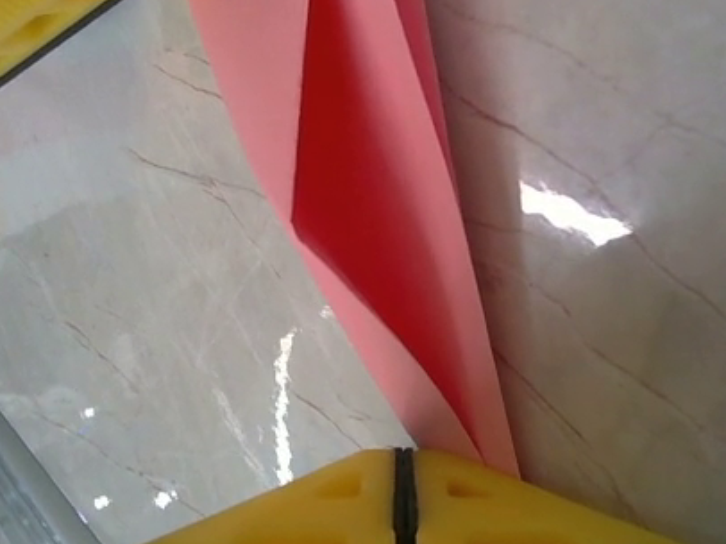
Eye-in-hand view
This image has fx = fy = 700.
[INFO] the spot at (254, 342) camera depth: 11.8 cm.
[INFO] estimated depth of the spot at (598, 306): 6.7 cm.
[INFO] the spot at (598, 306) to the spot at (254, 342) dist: 6.6 cm.
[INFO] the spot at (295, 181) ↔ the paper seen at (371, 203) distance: 1.3 cm.
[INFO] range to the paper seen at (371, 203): 8.0 cm.
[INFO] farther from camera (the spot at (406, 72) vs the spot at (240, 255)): The spot at (240, 255).
